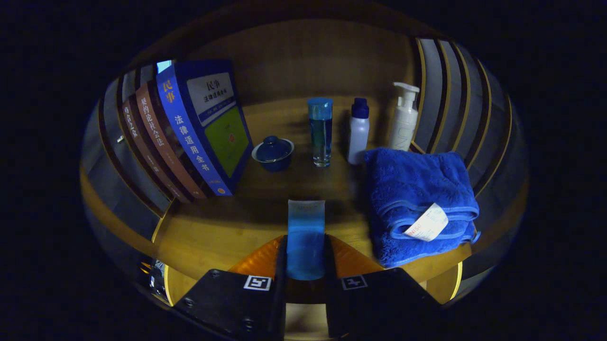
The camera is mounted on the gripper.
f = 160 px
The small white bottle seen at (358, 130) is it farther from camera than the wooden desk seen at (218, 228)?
yes
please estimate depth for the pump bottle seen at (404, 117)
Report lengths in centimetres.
about 20.2 centimetres
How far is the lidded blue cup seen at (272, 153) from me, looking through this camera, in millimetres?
about 247 millimetres
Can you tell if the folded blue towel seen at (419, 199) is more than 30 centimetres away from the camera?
no
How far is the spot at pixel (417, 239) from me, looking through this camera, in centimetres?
about 11.2 centimetres
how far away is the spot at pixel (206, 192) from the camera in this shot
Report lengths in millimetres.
about 242 millimetres
